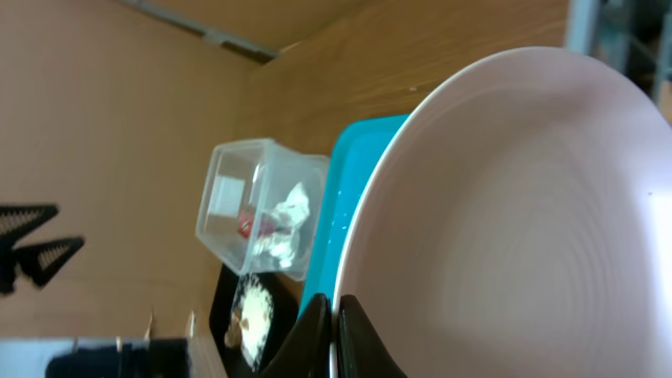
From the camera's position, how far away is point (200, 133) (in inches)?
36.75

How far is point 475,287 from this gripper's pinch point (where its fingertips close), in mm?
45

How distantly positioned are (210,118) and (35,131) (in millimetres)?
385

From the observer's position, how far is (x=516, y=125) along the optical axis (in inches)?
4.34

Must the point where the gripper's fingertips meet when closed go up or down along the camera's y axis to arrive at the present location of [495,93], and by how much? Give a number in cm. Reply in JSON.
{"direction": "up", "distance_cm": 6.4}

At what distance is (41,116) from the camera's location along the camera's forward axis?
2.510 feet

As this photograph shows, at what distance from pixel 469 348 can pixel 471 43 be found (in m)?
0.321

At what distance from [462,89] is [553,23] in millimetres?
246

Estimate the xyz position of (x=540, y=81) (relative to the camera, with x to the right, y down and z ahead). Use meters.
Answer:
(0.066, -0.034, 0.108)

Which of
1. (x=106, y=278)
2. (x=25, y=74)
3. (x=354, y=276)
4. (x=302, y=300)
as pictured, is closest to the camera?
(x=354, y=276)

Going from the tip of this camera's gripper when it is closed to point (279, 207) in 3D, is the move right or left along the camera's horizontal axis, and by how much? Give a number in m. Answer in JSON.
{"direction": "left", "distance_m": 0.083}

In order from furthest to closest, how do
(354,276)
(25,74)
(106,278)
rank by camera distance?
(106,278), (25,74), (354,276)

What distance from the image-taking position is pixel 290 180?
529 mm

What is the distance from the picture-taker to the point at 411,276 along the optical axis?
10.3 cm

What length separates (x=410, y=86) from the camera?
0.402m

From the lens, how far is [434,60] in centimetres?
37.8

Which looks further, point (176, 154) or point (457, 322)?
point (176, 154)

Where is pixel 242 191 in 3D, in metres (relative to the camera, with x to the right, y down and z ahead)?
(-0.194, 0.009, 0.729)

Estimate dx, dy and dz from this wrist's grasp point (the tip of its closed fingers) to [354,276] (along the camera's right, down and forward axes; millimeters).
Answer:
(6, -10, 2)

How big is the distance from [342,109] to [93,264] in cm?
75.6

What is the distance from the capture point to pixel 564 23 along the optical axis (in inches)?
10.53

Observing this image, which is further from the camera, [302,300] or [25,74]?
[25,74]

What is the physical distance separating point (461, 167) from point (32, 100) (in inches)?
38.66

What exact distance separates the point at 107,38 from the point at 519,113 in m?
0.992

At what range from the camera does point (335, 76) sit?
1.825 ft

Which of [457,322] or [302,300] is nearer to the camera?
[457,322]

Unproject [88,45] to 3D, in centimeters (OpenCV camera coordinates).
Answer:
(-58.0, -33.7, 80.1)
